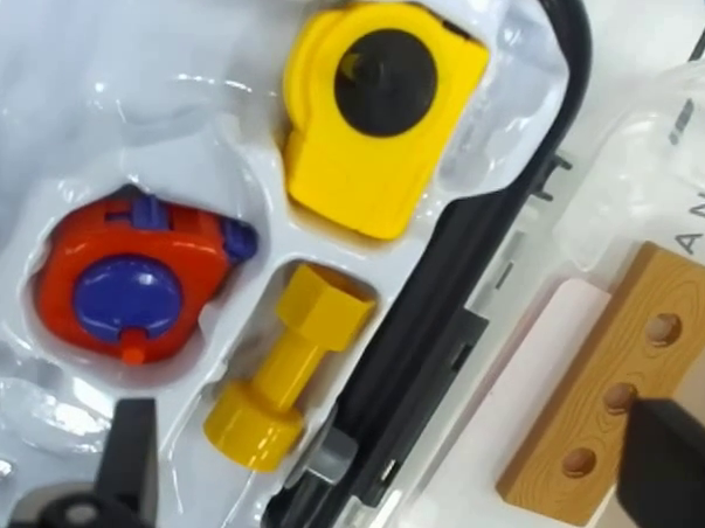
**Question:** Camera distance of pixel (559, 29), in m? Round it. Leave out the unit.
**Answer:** 0.26

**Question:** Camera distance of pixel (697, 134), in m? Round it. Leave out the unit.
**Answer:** 0.32

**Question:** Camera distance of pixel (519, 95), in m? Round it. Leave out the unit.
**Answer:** 0.26

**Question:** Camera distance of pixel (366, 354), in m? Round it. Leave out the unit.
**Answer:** 0.28

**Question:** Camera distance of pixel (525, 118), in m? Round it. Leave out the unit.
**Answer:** 0.26

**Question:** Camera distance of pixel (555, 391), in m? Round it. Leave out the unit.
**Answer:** 0.34

